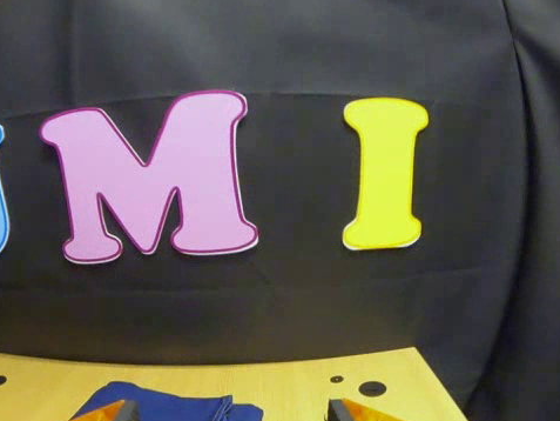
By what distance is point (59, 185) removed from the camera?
0.61 m

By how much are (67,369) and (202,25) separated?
0.88 m

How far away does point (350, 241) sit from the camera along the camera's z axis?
2.276 ft

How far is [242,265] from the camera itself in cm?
68.3

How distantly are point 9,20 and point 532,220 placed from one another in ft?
3.95

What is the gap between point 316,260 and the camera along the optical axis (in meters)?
0.70

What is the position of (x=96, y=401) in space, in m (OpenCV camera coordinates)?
(-0.341, 0.416, 0.571)

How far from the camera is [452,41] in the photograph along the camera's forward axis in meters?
0.65

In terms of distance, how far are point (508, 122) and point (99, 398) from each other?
1064 mm

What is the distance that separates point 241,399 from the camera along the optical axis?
2.062ft

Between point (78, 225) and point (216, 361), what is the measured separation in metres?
0.43

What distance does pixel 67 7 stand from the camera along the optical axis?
53.9 centimetres

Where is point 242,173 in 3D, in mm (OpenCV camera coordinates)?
(-64, -73, 649)

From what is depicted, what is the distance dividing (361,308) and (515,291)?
0.40 metres

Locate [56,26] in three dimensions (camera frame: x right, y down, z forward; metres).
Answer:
(-0.401, -0.415, 0.545)

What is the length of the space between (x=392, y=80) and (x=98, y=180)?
0.58m

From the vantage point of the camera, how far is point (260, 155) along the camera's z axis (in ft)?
2.12

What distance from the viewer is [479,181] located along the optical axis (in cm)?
70.5
